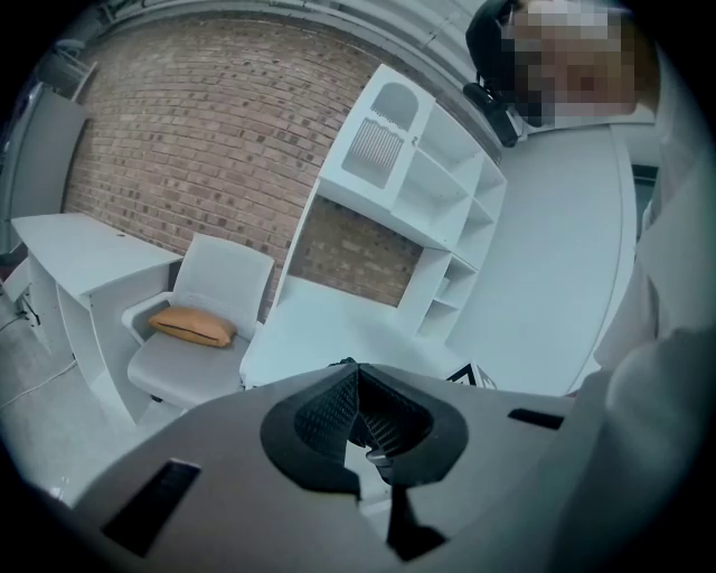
1. Compare the depth of pixel [431, 160] and pixel [238, 264]; which is closer to the camera?
Going with pixel [431, 160].
2. Could you check if pixel [320, 341] is closer to the camera than 250 mm? (Y/N)
N
3. What's the distance from my viewpoint to pixel [271, 213], in millimetres?
The depth is 738 mm.
4. How much distance lies between pixel [235, 155] and pixel [238, 264], point to point, in millimetres?
~540 mm
